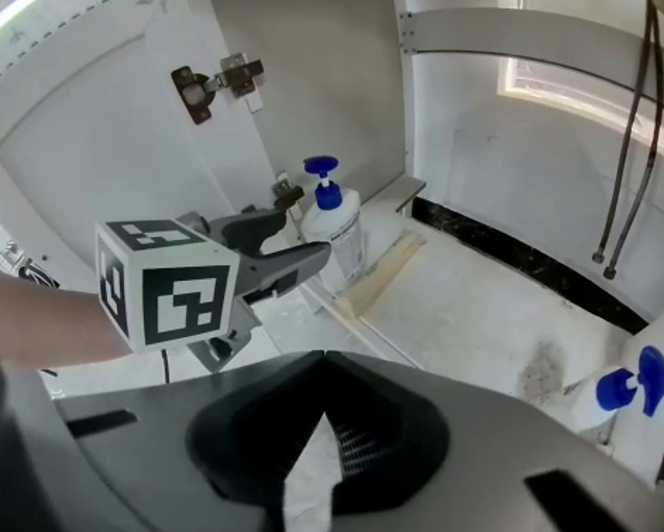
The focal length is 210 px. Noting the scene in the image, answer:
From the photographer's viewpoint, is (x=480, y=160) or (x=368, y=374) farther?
(x=480, y=160)

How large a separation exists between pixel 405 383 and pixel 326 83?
36.8cm

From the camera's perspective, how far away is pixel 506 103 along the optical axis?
0.28 meters

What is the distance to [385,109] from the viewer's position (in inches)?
14.22

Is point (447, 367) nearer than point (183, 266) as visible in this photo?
No

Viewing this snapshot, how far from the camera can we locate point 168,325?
10.4 centimetres

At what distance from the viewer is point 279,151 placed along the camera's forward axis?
0.27 metres

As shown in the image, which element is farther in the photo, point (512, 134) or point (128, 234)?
point (512, 134)

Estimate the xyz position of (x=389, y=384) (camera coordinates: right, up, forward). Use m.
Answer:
(0.021, -0.044, 0.074)

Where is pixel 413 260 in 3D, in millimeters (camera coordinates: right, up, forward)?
(135, 8, 341)

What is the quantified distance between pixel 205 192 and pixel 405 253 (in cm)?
30.4

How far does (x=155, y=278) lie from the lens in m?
0.09

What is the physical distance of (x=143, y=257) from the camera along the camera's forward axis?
8.0 centimetres

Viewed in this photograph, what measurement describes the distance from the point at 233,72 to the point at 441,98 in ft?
1.45

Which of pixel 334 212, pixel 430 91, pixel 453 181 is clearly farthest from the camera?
pixel 453 181

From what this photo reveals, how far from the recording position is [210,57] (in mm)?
138

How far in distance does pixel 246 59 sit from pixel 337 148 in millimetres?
205

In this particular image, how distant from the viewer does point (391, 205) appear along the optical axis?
44.2 centimetres

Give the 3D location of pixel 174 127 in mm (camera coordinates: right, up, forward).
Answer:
(-160, 135, 158)

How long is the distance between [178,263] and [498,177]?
0.59m

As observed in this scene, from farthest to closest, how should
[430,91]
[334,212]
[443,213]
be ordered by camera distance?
[443,213] → [430,91] → [334,212]

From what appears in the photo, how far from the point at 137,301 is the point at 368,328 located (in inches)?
10.71

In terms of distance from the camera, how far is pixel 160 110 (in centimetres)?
14.0
